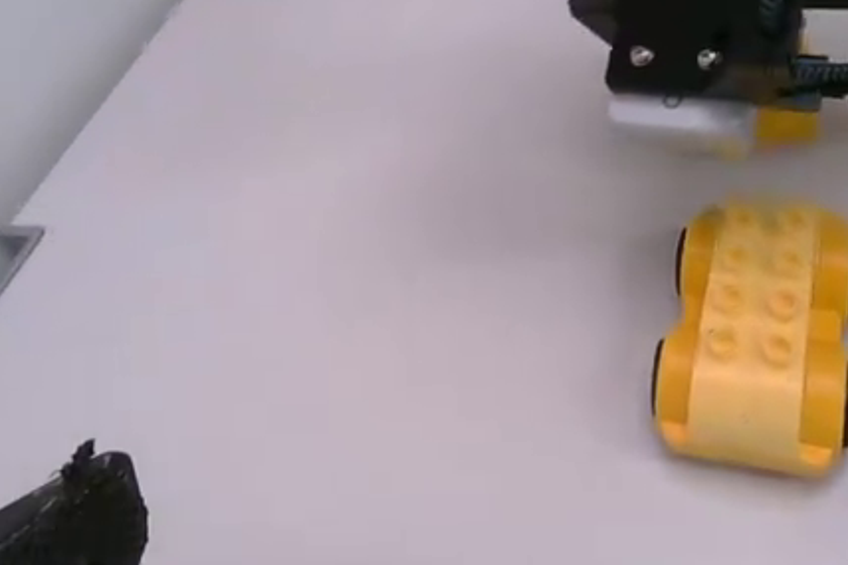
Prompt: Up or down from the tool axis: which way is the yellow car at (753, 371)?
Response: Move down.

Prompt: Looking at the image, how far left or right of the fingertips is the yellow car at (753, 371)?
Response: It comes to 7.0 centimetres right.

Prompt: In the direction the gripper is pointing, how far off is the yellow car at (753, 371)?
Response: 11.2 centimetres or so.

